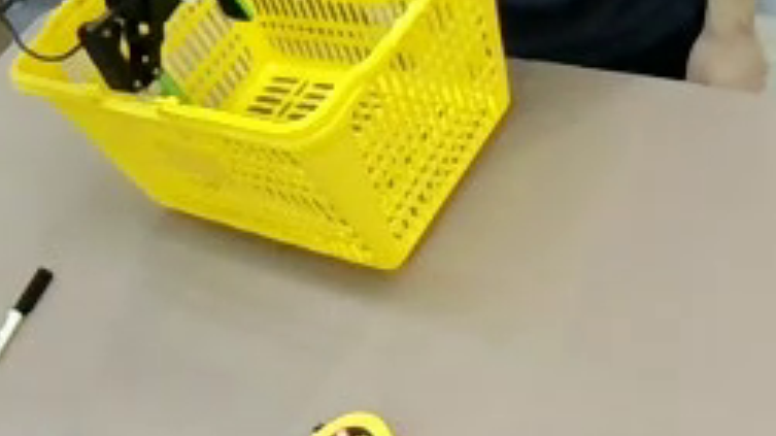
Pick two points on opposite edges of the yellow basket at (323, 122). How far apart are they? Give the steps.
Real size: about 38.8 cm
Edges: (17, 77), (505, 77)
Apparent size = 505 - 17 = 488 px
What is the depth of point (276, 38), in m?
1.052
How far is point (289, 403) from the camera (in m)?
0.782
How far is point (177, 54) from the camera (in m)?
1.001
